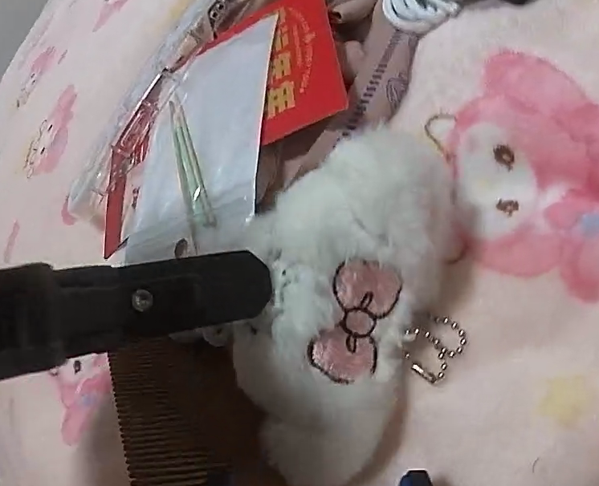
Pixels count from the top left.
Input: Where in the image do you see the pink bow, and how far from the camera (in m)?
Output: (352, 319), 0.12 m
